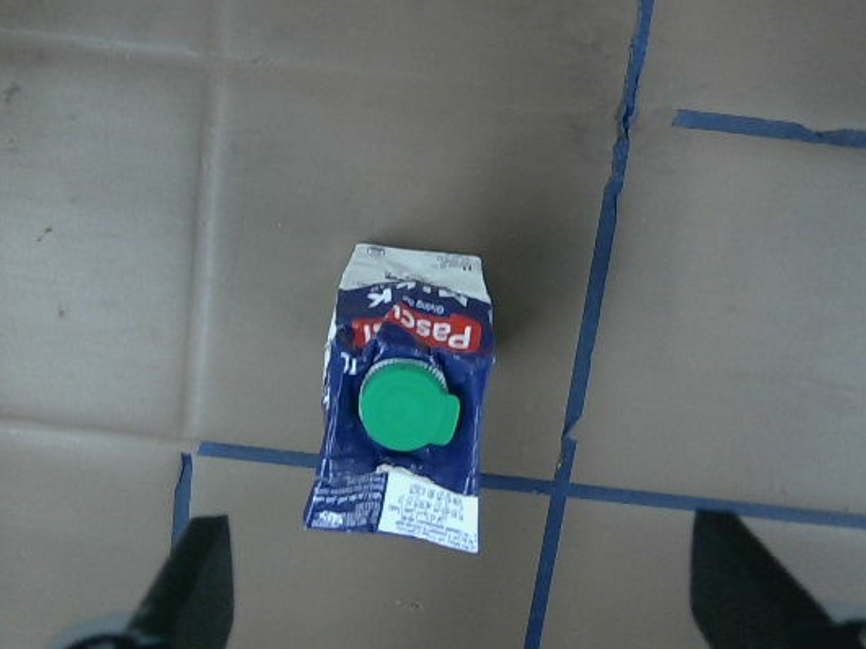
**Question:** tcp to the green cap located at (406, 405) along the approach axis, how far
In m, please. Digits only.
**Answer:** 0.105

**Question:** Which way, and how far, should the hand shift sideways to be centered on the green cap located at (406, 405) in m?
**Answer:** 0.011 left

